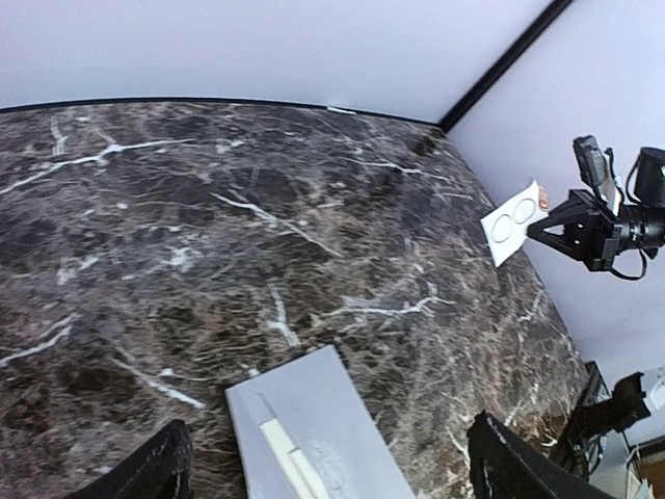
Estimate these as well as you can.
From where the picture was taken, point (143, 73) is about 39.6 cm away.
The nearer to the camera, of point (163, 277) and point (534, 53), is point (163, 277).
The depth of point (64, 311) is 24.5 cm.
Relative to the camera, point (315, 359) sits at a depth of 34.1 cm.
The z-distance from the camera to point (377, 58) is 58.0 cm.
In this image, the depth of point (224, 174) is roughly 41.1 cm.
